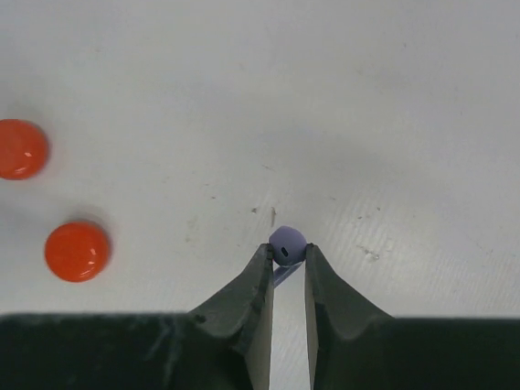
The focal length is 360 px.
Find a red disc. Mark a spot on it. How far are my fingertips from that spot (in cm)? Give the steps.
Where the fingertips would meet: at (290, 251), depth ≈ 14.9 cm
Red disc: at (78, 247), depth ≈ 28.2 cm
Forward = object depth - fingertip depth = 28.2 - 14.9 = 13.3 cm
Right of the fingertips ≈ -17.1 cm
Down from the fingertips ≈ 1.3 cm
Straight-line distance = √(forward² + right² + down²) = √(13.3² + (-17.1)² + 1.3²) = 21.7 cm
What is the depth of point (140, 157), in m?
0.296
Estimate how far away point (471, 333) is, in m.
0.033
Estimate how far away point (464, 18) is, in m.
0.283
